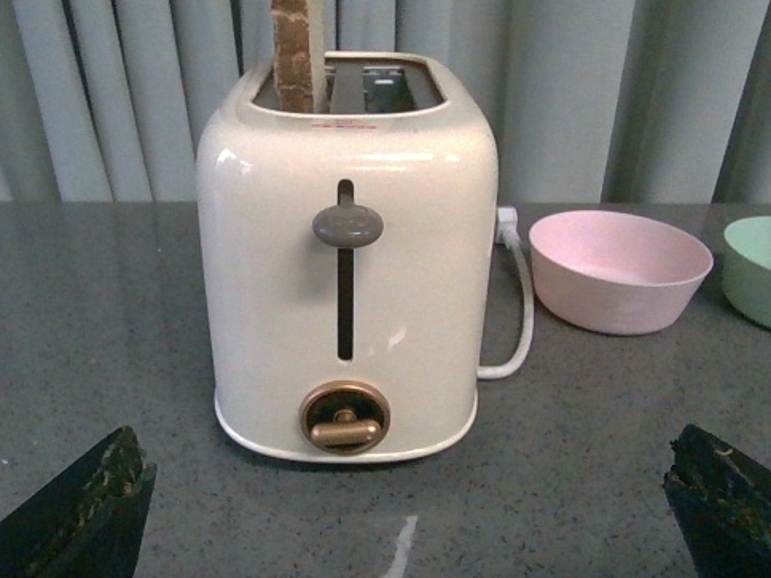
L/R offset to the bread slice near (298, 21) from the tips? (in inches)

Left by 1.1in

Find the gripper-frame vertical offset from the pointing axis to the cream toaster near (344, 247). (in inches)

Down by 0.8in

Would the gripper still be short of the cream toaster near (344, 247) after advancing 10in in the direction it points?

No

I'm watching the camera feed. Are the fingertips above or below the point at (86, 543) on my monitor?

Above

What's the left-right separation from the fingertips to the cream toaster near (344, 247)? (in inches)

Left by 0.3in

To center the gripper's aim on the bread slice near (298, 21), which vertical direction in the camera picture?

Up

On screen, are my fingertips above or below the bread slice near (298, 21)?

Below

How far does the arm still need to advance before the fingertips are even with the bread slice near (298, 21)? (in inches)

9.3in

